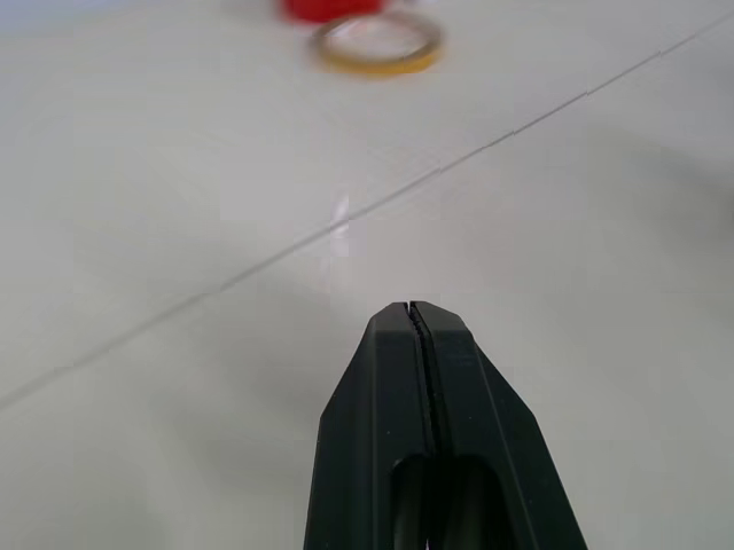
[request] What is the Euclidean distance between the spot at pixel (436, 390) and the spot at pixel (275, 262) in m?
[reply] 0.166
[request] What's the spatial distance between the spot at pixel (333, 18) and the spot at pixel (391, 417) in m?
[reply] 0.422
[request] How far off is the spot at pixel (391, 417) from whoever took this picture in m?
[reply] 0.061
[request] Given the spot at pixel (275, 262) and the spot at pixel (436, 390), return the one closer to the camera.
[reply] spot at pixel (436, 390)
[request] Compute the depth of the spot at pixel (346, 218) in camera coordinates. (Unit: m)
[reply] 0.242
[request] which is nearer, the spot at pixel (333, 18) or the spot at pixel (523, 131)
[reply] spot at pixel (523, 131)
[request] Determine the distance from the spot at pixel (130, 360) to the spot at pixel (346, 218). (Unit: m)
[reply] 0.123
